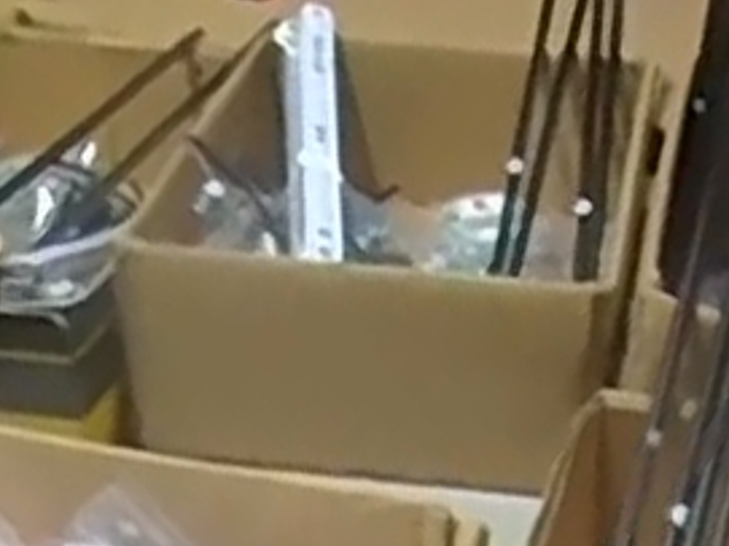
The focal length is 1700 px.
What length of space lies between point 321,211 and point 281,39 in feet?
0.67

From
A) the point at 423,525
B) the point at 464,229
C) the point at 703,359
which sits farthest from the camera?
the point at 464,229

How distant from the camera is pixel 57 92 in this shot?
3.793 feet

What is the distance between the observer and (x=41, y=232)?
101.2 centimetres

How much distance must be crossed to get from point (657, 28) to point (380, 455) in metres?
0.54

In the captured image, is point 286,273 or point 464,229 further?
point 464,229

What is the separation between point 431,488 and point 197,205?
23.0 centimetres

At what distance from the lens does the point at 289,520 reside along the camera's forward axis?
703mm

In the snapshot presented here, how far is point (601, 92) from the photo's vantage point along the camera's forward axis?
3.611ft

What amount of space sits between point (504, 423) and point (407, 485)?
7.0cm

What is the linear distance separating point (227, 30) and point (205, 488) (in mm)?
706

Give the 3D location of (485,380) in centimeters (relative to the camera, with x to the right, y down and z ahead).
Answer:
(6.0, 5.4, 84.3)

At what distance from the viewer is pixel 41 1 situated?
4.476 feet

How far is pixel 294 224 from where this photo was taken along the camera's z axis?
3.146ft

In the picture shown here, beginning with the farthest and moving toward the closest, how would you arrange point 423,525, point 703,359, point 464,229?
point 464,229 > point 703,359 > point 423,525

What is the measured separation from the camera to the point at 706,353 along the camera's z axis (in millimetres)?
792

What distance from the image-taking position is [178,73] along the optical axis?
1.13 metres

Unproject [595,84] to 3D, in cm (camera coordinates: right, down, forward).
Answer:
(14.9, -12.1, 110.2)

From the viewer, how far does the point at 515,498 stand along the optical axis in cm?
86.5

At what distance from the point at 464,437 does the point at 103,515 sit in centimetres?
21.4

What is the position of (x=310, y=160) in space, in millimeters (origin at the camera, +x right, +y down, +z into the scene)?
(-31, -65, 989)

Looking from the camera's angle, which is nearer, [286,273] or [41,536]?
[41,536]
